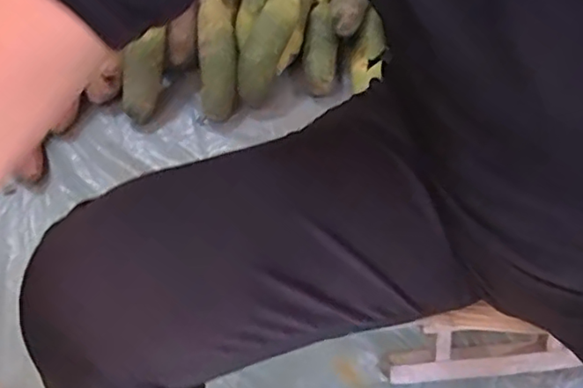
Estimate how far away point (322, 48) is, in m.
0.897
